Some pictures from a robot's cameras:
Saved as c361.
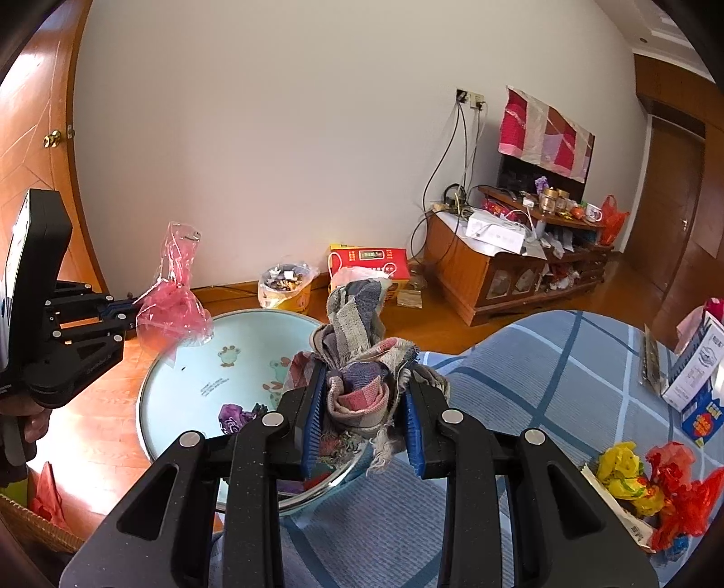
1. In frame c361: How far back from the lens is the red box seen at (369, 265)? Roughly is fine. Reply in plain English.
117 centimetres, roughly.
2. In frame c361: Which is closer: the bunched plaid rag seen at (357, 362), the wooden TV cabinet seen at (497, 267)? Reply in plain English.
The bunched plaid rag.
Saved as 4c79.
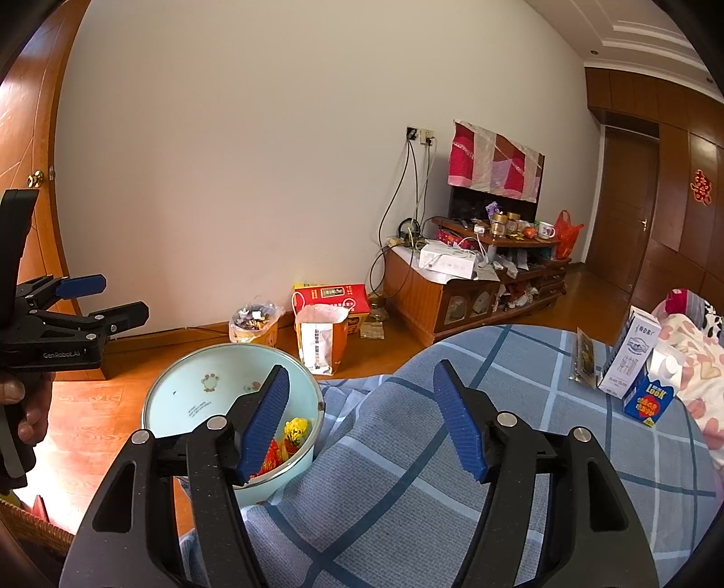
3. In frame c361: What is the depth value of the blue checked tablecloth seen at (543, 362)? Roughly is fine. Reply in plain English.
Approximately 25 centimetres.
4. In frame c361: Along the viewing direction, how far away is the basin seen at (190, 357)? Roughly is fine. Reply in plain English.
Approximately 27 centimetres.
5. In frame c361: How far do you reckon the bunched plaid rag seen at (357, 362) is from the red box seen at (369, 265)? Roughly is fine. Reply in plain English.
Looks like 108 centimetres.
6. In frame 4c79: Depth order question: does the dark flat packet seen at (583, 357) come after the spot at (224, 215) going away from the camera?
Nope.
